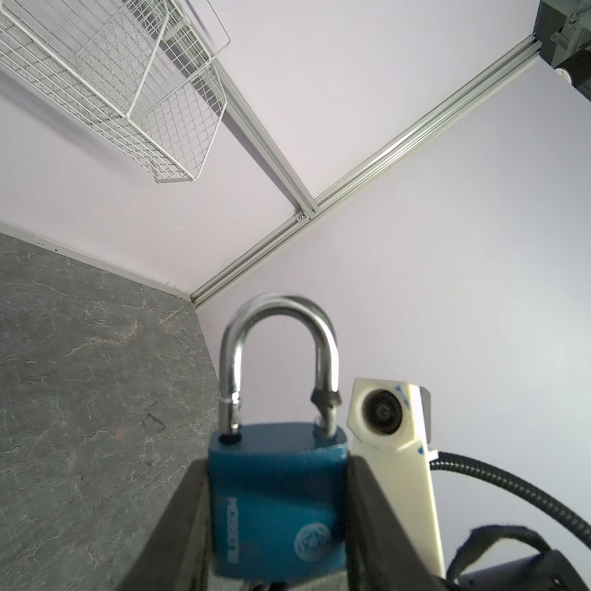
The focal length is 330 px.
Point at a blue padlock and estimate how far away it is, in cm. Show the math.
Location: (276, 464)
Edges: (212, 436), (346, 440)
Size in pixels = √((346 − 212)² + (440 − 436)²) = 134 px
True size ≈ 3.6 cm
Distance from the camera = focal length × true size ÷ size in pixels = 330 × 3.6 ÷ 134 = 8.9 cm
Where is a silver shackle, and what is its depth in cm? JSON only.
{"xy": [272, 304], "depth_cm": 8.8}
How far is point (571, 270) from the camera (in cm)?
60.1
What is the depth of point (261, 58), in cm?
49.1
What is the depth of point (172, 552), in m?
0.062
